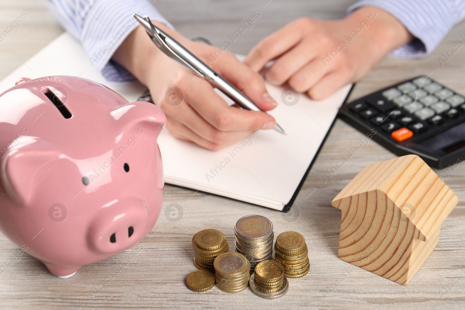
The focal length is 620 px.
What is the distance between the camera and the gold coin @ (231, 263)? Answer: It's roughly 0.364 m from the lens.
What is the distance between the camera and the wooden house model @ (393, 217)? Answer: It's roughly 0.354 m from the lens.
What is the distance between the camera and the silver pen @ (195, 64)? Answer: It's roughly 0.439 m from the lens.
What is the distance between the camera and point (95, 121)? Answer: It's roughly 0.336 m from the lens.
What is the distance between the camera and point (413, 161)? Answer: It's roughly 0.372 m from the lens.
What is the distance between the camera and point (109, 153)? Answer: It's roughly 0.333 m from the lens.
